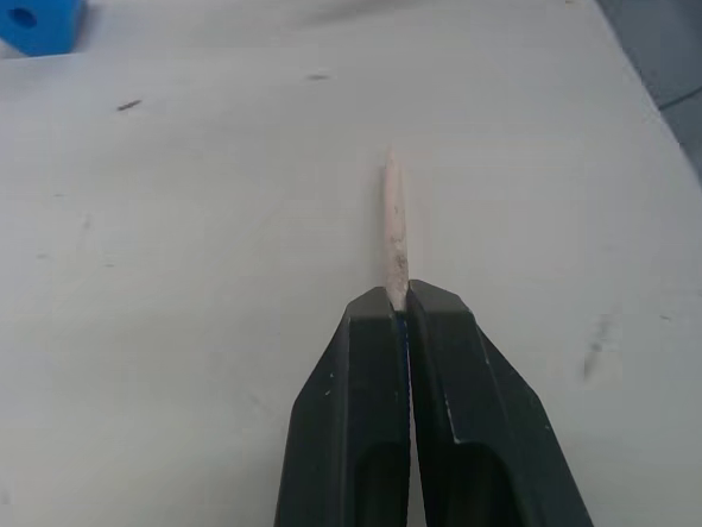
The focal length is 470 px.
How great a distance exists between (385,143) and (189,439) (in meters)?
0.092

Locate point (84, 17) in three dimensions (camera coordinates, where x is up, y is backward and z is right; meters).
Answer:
(0.099, -0.184, -0.107)

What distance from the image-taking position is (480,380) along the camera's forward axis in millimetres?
65

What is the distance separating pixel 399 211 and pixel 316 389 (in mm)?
62

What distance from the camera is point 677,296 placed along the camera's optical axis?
0.351 feet

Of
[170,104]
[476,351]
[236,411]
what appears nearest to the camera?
[476,351]

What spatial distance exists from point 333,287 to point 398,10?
0.117 meters

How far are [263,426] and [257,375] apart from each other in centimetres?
1.1

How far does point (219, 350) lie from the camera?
0.108 metres

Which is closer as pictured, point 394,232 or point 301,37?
point 394,232

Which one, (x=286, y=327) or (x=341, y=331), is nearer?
(x=341, y=331)

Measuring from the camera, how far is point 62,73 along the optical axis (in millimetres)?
167

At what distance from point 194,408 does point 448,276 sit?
6.5 cm

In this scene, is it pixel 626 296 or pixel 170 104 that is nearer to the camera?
pixel 626 296

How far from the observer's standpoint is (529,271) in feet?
0.367

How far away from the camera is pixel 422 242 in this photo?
0.116 meters

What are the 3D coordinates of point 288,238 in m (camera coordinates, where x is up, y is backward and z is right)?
(0.007, -0.121, -0.016)

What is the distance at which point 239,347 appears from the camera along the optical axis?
10.8 centimetres

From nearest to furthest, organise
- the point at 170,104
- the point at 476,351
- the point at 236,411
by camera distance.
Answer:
the point at 476,351 < the point at 236,411 < the point at 170,104

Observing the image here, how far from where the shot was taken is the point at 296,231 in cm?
12.2

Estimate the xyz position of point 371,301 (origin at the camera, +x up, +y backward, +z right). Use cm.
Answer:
(-0.7, -8.7, 0.4)

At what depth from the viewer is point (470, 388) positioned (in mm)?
64

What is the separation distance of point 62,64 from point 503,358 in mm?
185
